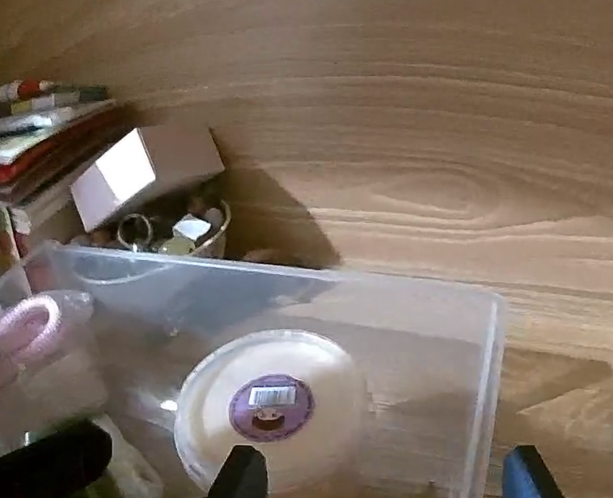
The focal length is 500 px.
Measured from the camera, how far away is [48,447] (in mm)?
108

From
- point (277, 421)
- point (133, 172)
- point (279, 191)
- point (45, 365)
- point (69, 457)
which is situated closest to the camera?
point (69, 457)

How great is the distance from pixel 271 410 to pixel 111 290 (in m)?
0.155

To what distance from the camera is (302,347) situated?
0.576 ft

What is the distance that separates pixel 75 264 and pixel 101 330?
0.166ft

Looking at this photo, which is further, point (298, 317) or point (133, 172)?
point (133, 172)

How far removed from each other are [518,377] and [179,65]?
280 millimetres

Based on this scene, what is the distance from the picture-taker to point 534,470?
0.300ft

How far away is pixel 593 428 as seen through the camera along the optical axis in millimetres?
199

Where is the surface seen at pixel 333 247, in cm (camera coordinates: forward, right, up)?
(33.5, 1.8, 0.1)

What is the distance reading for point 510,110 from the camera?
25.2 cm

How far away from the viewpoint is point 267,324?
23.1 cm

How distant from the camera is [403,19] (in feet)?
0.817

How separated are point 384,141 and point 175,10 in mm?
160

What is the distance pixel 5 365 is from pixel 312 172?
21.0cm

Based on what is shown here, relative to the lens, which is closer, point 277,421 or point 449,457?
point 277,421

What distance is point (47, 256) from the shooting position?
10.60 inches

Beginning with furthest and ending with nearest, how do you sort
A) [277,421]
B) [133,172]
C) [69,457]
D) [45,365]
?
[133,172] → [45,365] → [277,421] → [69,457]

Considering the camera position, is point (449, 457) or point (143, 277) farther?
point (143, 277)

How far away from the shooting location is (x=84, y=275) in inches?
10.70

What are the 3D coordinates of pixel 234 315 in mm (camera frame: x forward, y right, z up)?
(236, -34, -31)

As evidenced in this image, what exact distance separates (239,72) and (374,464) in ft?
0.777

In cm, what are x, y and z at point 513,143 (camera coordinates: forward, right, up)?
(26.1, 11.3, 6.3)
